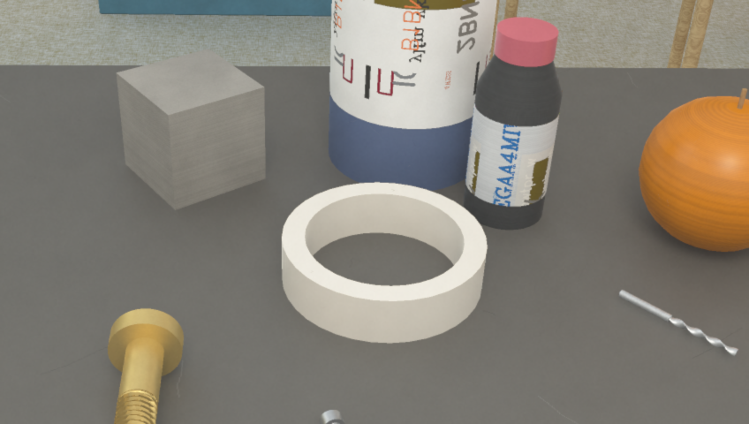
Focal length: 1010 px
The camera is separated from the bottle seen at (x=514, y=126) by 19.7 in.
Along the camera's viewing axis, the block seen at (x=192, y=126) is 20.3 in out.
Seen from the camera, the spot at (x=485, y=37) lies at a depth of 20.9 in.
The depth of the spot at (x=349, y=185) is 20.4 in.
